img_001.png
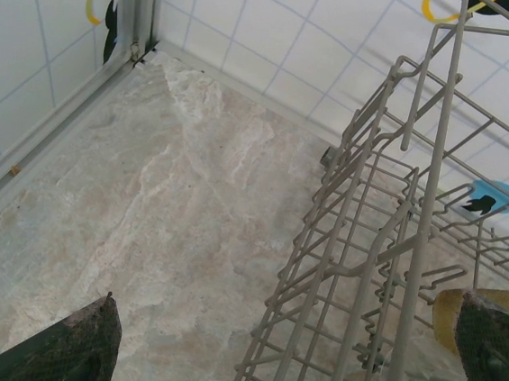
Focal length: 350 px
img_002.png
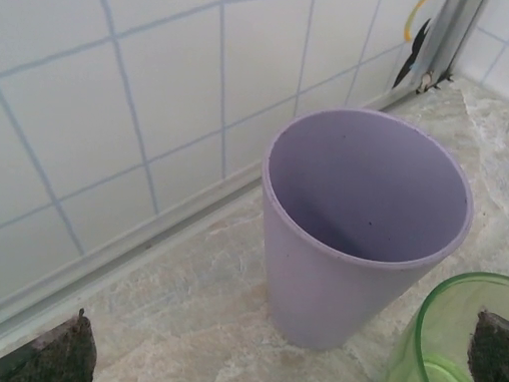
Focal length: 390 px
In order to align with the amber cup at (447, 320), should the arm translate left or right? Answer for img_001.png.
right
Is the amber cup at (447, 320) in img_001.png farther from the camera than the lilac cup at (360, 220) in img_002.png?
yes
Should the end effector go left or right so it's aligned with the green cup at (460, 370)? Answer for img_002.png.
right
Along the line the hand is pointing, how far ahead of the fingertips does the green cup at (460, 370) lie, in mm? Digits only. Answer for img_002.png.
96
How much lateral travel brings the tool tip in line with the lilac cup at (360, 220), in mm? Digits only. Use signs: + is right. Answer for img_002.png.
47
